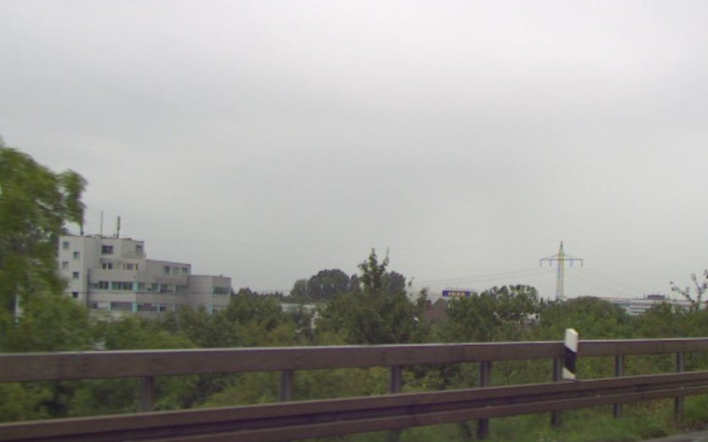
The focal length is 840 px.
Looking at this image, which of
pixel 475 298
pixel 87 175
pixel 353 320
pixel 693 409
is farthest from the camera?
pixel 475 298

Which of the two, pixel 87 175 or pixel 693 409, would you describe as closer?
pixel 87 175

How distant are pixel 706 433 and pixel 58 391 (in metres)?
7.79

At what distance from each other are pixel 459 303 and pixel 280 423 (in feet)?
120

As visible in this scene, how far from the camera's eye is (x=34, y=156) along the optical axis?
405 inches

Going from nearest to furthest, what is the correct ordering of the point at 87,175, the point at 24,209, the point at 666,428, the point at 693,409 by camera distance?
1. the point at 24,209
2. the point at 666,428
3. the point at 87,175
4. the point at 693,409

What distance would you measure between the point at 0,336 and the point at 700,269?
25858mm

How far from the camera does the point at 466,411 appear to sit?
26.5 ft

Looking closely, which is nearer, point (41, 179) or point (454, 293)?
point (41, 179)

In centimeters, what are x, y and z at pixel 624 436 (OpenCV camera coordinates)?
(300, 231, 923)

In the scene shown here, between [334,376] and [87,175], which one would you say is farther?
[334,376]

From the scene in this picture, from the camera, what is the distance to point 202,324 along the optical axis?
29811mm

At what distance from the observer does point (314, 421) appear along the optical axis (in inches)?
270

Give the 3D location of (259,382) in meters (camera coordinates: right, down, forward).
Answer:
(-1.40, 2.28, 12.17)

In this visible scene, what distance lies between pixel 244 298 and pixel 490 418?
34597 millimetres

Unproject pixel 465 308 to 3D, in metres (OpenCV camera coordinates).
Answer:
(5.46, 4.19, 41.40)

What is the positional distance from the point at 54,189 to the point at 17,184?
127 centimetres

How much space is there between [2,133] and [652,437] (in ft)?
26.5

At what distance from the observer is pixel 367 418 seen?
7263mm

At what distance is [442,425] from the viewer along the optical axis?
29.1ft

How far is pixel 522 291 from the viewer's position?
1727 inches

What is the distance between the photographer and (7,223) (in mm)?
9071

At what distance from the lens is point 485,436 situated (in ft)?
29.1
